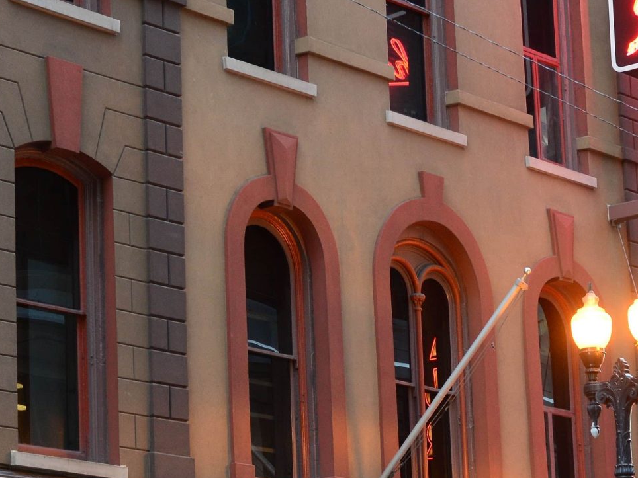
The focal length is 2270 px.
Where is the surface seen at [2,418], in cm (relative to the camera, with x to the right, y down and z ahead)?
(-278, 159, 2005)

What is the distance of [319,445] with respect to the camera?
23.4m

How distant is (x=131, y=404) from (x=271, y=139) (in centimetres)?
360

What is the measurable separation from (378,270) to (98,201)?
12.7 ft

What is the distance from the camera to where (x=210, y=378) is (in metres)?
22.2

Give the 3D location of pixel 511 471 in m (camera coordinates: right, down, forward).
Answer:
(2.18, 2.64, 25.66)

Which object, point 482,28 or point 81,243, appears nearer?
point 81,243

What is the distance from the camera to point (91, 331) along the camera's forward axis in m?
21.3

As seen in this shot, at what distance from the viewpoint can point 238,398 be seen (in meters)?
22.4

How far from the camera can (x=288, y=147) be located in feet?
77.3

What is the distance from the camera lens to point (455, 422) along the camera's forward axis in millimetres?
25449

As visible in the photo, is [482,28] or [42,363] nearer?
[42,363]

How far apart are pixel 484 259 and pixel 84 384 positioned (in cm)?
630

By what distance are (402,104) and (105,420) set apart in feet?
21.3

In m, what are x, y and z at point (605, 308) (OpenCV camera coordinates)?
(3.51, 0.85, 27.75)

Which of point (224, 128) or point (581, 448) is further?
point (581, 448)

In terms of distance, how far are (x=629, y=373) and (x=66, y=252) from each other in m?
5.41

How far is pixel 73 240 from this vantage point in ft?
70.9

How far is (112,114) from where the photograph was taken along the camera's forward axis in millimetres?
21835

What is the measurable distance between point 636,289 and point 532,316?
85.7 inches

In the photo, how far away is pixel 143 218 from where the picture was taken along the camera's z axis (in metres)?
21.9
